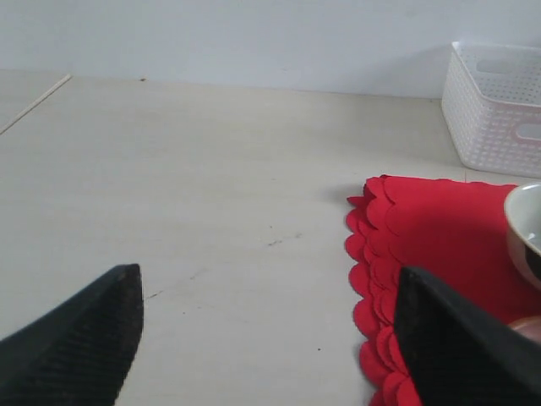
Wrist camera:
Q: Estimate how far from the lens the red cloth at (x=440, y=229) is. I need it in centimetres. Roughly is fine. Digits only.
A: 35
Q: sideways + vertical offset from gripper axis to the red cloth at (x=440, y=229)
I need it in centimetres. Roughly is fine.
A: right: 14, down: 9
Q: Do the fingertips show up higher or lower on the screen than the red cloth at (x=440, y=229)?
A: lower
